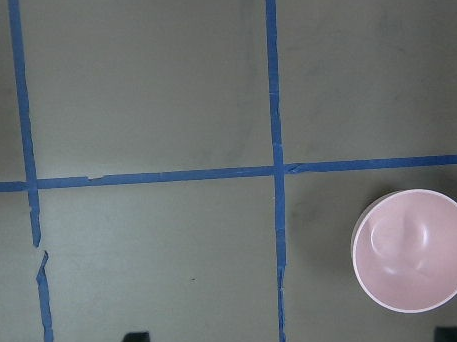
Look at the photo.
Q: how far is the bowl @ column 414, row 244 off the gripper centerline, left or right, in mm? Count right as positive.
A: 150
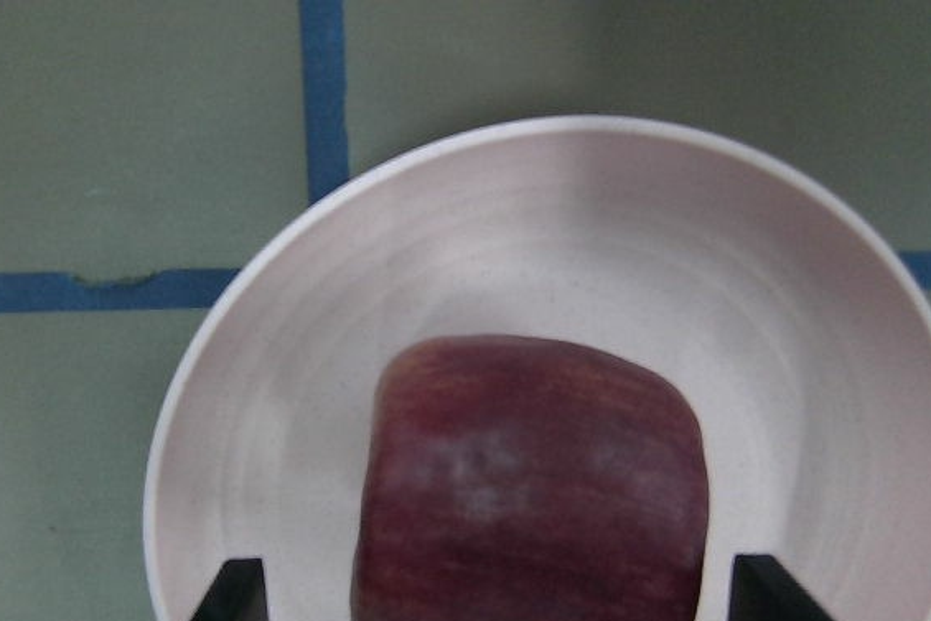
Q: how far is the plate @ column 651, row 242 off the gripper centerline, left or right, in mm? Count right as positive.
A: 37
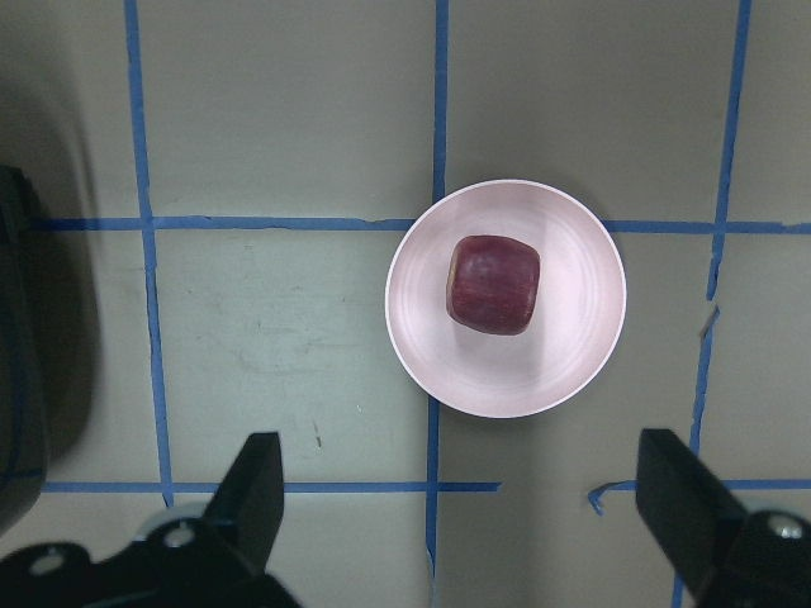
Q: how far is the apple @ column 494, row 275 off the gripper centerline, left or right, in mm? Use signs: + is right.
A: 38
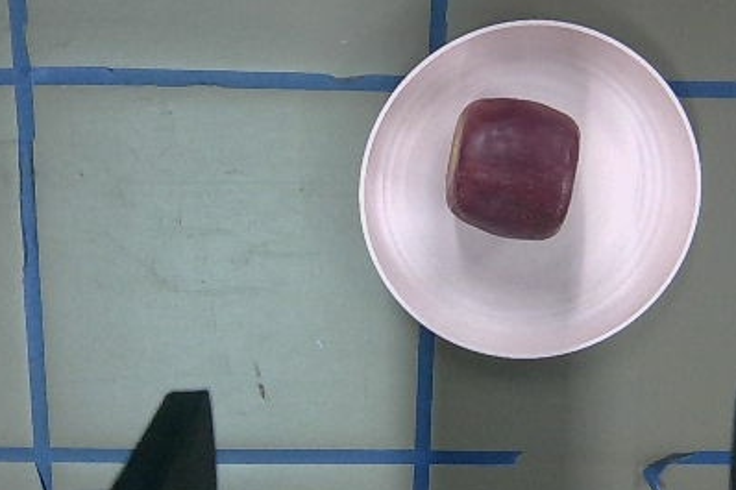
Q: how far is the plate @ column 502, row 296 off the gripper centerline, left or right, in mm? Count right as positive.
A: 36
